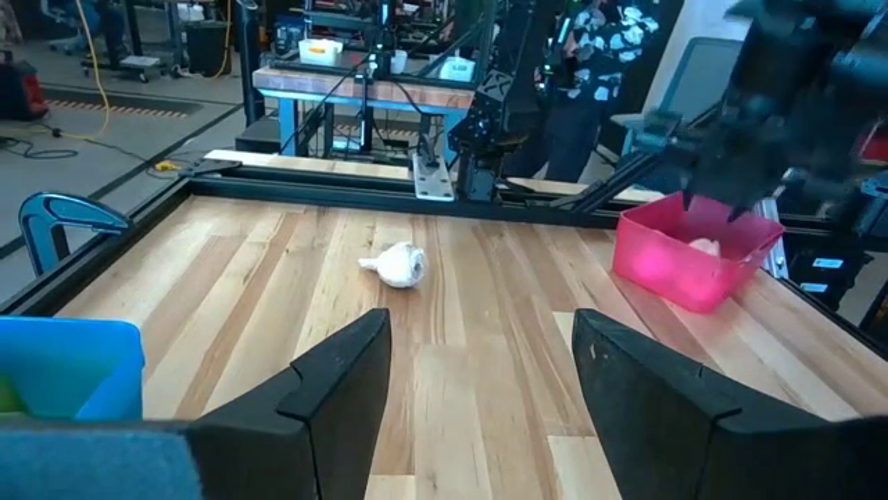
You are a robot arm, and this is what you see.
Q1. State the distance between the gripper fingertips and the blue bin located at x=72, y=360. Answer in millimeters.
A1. 262 mm.

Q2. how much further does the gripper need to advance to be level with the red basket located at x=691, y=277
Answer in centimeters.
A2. 31.1 cm.

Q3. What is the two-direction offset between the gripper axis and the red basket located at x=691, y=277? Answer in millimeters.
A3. 230 mm right; 116 mm down.

